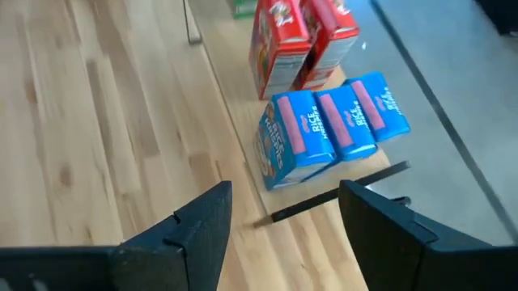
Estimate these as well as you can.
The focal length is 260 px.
fingertips nearer the blue cereal box @ (385,117) or the red box @ (333,29): the blue cereal box
